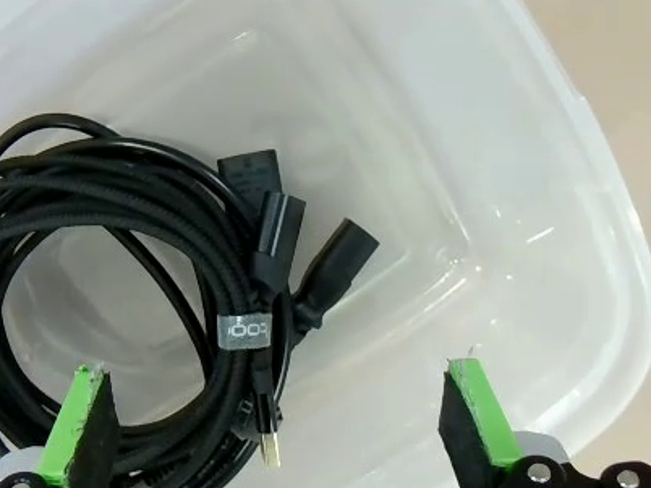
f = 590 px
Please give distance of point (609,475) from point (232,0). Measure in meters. 0.208 meters
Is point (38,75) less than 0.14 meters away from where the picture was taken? no
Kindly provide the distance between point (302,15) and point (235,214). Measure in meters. 0.088 meters
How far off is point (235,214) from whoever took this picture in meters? 0.203 meters
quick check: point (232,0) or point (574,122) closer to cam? point (574,122)
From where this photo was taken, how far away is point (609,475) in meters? 0.095 meters
